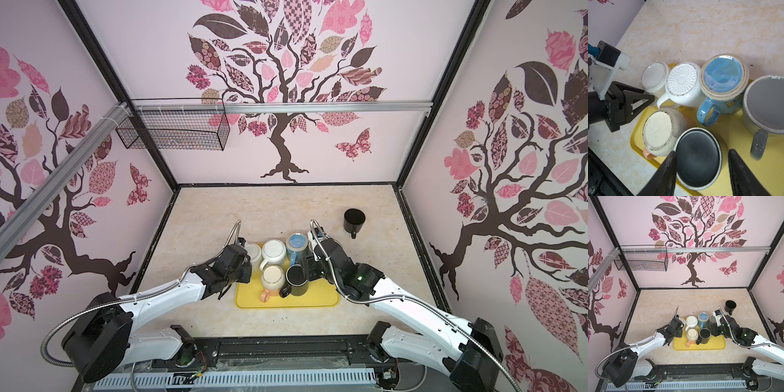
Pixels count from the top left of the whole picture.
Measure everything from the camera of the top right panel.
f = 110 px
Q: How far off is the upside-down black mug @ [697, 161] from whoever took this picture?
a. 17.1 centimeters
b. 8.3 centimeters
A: a
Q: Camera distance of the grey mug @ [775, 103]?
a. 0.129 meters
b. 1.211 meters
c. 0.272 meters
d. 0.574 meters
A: a
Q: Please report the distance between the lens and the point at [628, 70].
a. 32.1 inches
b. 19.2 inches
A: b
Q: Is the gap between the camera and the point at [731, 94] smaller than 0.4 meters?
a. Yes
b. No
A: a
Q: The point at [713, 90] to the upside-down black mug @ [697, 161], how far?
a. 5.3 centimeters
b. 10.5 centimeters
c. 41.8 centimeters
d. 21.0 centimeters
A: b
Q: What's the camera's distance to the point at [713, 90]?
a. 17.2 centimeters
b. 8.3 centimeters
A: a
